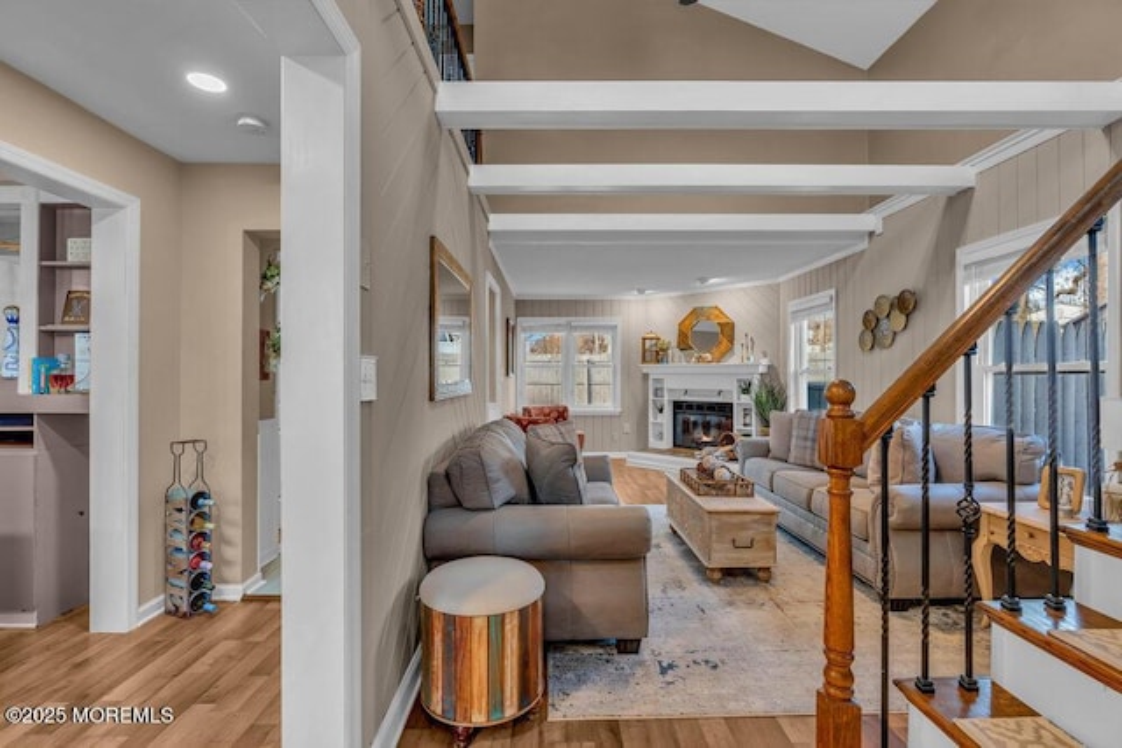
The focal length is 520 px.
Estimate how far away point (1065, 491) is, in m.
2.31
